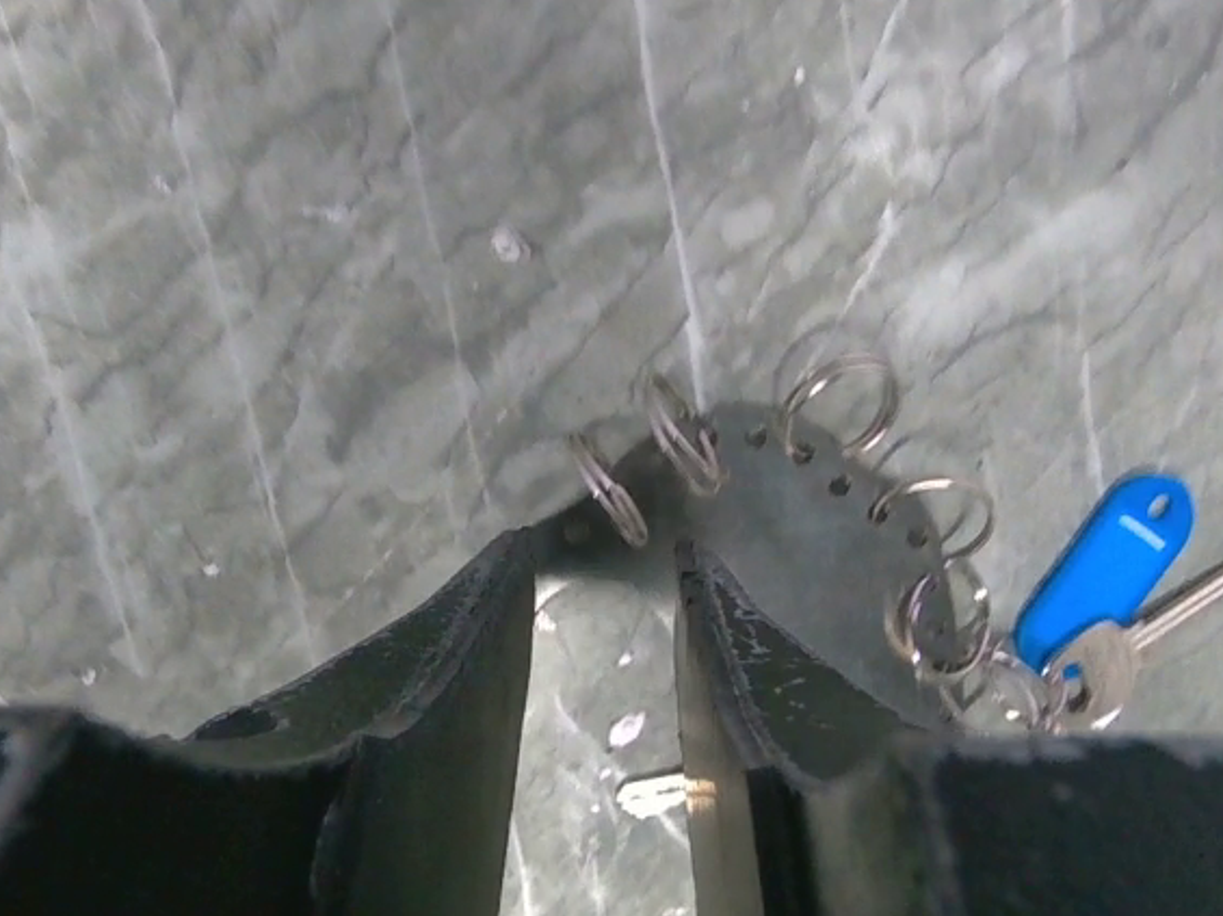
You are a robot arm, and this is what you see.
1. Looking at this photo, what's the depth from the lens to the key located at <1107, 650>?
0.197 m
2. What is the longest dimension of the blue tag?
0.048 m
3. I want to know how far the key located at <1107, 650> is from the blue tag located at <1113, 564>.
0.020 m
